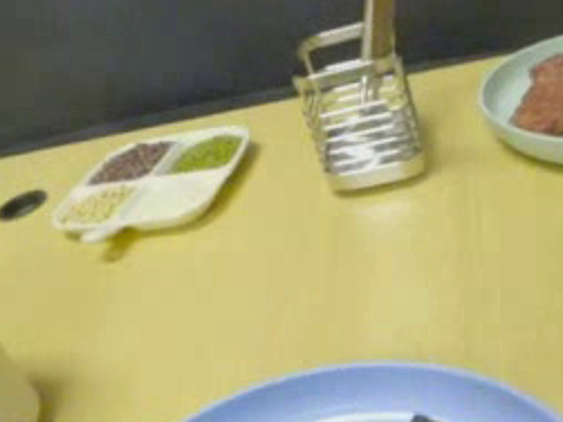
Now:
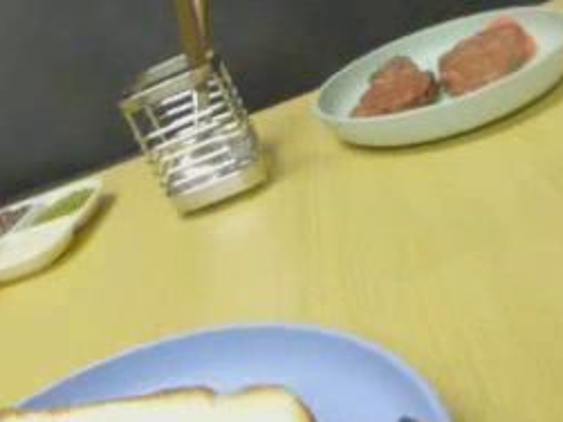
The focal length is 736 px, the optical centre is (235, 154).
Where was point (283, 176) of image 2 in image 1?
[441, 168]
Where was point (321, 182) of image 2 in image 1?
[480, 187]
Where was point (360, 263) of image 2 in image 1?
[520, 296]
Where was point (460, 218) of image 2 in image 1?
out of view
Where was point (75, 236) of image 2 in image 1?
[221, 193]
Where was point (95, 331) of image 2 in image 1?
[247, 316]
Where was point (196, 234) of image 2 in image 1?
[350, 219]
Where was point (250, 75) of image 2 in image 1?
[399, 32]
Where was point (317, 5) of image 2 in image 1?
out of view
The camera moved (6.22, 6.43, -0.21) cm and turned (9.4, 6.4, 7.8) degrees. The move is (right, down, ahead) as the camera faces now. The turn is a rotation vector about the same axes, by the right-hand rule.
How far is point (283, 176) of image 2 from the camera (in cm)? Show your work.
In image 1: (441, 168)
Lens distortion: small
Corrected for the turn = (441, 168) rotated by (-9.4, -6.4, -7.8) degrees = (365, 266)
Shift in y = 266 - 176 = 90 px
Pixels from centre = 266 - 154 = 112 px
Depth = (focal length · move down - pixels from centre · move ahead) / shift = (736 · 6.43 - 112 · (-0.21)) / 90 = (4732.48 - (-23.52)) / 90 = 4756 / 90 = 52.8 cm
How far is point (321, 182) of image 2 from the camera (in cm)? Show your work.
In image 1: (480, 187)
Lens distortion: too large to triangulate
Depth by eye ≈ 48.7 cm
